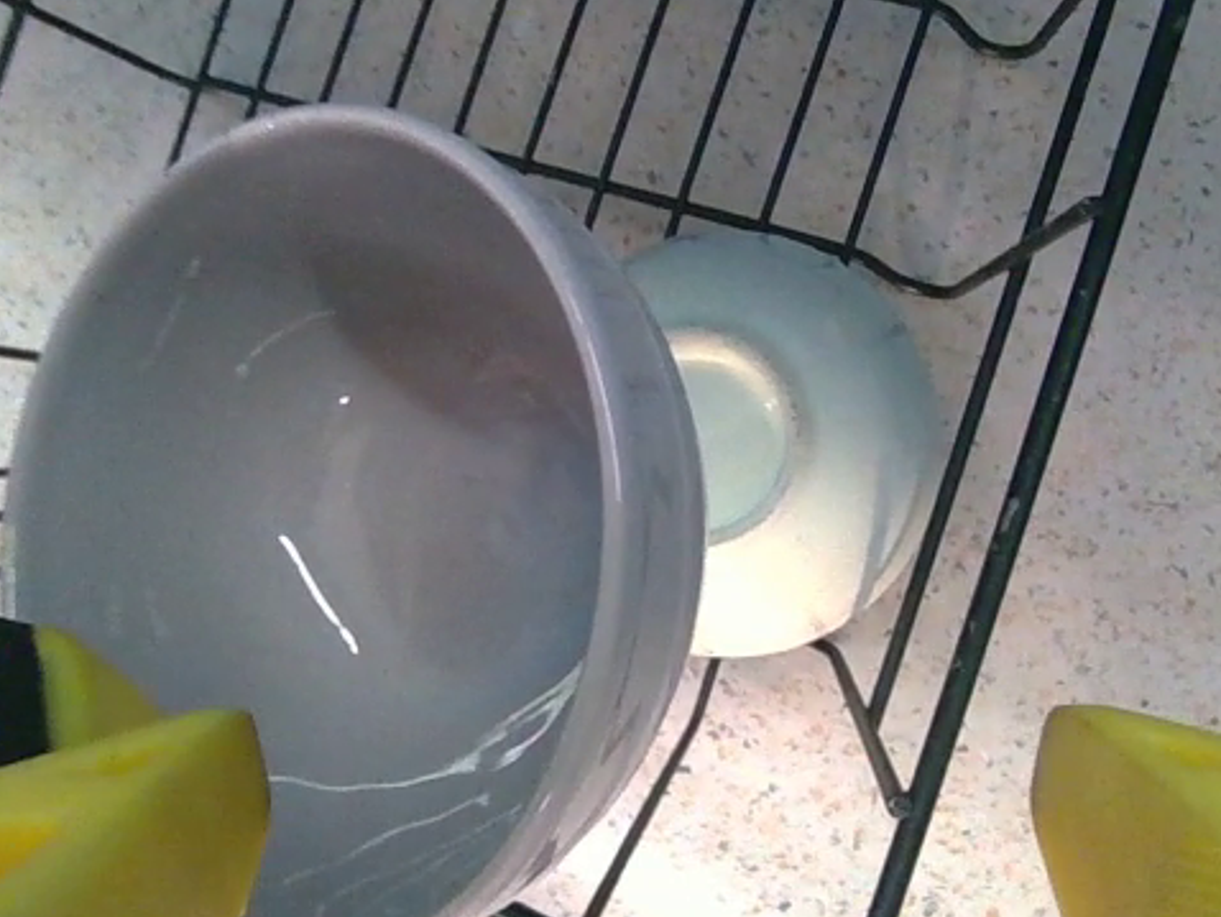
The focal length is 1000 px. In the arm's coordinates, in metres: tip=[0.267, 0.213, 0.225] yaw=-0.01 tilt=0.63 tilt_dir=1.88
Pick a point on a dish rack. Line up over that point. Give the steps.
Dish rack: at (1058, 402)
Spot straight below the gripper: (783, 615)
Offset right in the picture ≈ 0.055 m
Offset up in the picture ≈ 0.043 m
Picture right, in the arm's axes = (cos(yaw), sin(yaw)) = (cos(-0.01), sin(-0.01)) = (1.000, -0.010)
Picture up, in the arm's axes = (-sin(yaw), cos(yaw)) = (0.010, 1.000)
Move = offset right · picture right + offset up · picture up = 0.055 · (1.000, -0.010) + 0.043 · (0.010, 1.000) = (0.055, 0.042) m
Target = tip + move = (0.267, 0.213) + (0.055, 0.042) = (0.322, 0.255) m
Distance to move = √(0.055² + 0.042²) = 0.069 m
Already lined up (within 0.02 m)? 0.069 ≥ 0.02, so no
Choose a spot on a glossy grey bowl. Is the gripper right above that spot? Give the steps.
Glossy grey bowl: at (323, 532)
Spot straight below the gripper: (783, 615)
Offset right in the picture ≈ -0.076 m
Offset up in the picture ≈ 0.021 m
Picture right, in the arm's axes = (cos(yaw), sin(yaw)) = (cos(-0.01), sin(-0.01)) = (1.000, -0.010)
Picture up, in the arm's axes = (-sin(yaw), cos(yaw)) = (0.010, 1.000)
Move = offset right · picture right + offset up · picture up = -0.076 · (1.000, -0.010) + 0.021 · (0.010, 1.000) = (-0.076, 0.022) m
Target = tip + move = (0.267, 0.213) + (-0.076, 0.022) = (0.191, 0.235) m
Distance to move = √((-0.076)² + 0.022²) = 0.079 m
Lined up (within 0.02 m)? 0.079 ≥ 0.02, so no
